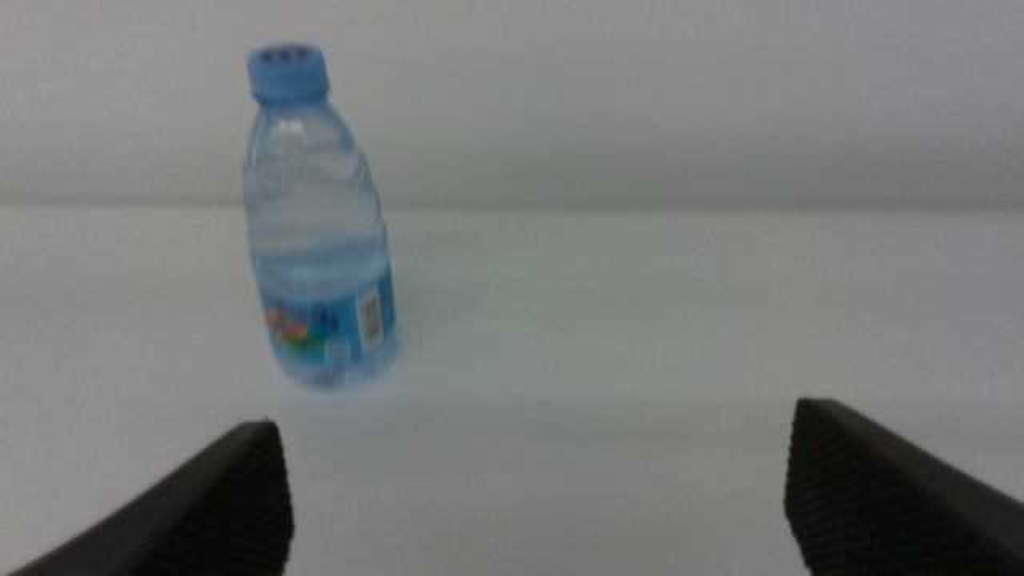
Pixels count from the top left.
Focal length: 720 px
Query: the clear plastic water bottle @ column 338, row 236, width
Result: 0.063 meters
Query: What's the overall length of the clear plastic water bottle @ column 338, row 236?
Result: 0.165 meters
